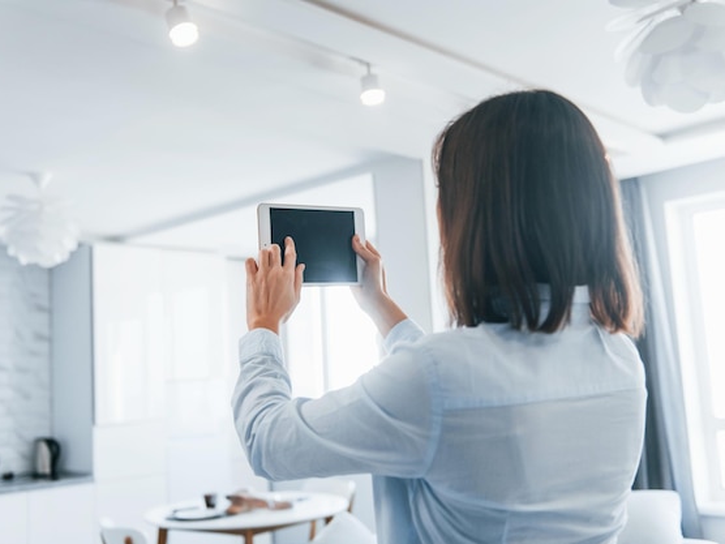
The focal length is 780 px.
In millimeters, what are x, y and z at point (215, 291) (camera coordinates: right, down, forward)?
(-1134, 151, 6003)

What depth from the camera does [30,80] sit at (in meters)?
2.76

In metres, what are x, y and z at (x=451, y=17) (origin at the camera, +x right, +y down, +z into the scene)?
(0.28, -0.80, 2.44)

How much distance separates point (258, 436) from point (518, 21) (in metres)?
2.03

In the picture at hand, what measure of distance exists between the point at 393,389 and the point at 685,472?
3.91 m

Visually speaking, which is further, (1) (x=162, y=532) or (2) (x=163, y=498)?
(2) (x=163, y=498)

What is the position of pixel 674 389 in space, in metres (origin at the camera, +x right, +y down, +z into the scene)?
(1.68, 0.63, 4.23)

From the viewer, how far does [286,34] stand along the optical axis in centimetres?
240

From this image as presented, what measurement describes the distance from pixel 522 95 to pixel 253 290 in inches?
15.6

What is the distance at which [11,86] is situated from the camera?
2.82 metres

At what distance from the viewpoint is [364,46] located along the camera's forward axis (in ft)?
8.25

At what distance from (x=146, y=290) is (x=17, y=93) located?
2728 mm

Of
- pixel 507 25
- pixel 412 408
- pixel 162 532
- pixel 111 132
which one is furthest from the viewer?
pixel 162 532

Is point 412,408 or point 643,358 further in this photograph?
point 643,358

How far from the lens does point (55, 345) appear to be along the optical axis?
5.49 metres

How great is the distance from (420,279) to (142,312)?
2474 millimetres

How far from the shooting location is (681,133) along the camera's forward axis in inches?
149

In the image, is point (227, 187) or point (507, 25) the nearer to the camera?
point (507, 25)

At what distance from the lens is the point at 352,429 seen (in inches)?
30.2

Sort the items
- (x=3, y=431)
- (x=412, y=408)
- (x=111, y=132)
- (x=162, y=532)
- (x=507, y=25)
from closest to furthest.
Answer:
(x=412, y=408)
(x=507, y=25)
(x=111, y=132)
(x=162, y=532)
(x=3, y=431)

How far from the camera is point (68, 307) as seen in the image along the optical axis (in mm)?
5399

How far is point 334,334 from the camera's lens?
6.50 m

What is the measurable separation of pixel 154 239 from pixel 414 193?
2.50m
